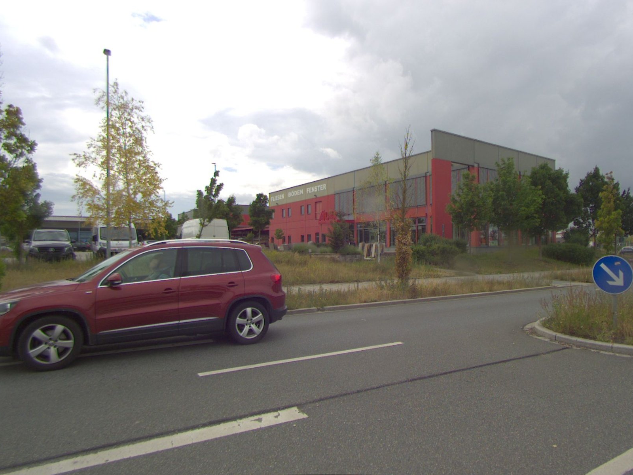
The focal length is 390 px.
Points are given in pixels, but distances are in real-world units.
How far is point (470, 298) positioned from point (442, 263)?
15.2 metres

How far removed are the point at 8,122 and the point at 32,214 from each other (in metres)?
12.4

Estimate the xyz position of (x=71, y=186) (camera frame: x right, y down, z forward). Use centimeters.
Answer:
(-893, -180, 1461)

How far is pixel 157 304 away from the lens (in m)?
5.62

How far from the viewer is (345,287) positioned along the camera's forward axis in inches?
547

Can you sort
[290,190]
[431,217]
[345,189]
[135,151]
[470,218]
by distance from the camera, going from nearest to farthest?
[135,151] → [470,218] → [431,217] → [345,189] → [290,190]

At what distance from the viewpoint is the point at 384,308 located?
9.69 metres

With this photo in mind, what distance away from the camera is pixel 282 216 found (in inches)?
2876

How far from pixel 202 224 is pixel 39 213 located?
301 inches

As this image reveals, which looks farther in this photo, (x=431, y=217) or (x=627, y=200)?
(x=627, y=200)

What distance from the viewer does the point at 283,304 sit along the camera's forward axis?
6.76 m

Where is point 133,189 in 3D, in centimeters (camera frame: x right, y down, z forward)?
(-655, -166, 1425)

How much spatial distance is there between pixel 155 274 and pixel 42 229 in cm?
8089

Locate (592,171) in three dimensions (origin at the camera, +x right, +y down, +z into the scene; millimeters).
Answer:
(29166, -6676, 40078)

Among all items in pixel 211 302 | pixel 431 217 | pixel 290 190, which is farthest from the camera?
pixel 290 190

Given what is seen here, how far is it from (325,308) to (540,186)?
28747mm

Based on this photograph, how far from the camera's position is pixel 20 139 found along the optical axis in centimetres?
856

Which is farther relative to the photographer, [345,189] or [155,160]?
[345,189]

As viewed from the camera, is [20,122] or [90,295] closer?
[90,295]

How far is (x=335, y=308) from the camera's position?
386 inches

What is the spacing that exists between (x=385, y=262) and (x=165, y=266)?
17878 mm

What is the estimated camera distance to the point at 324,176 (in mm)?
61431

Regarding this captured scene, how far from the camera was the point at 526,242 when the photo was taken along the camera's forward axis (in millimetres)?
45045
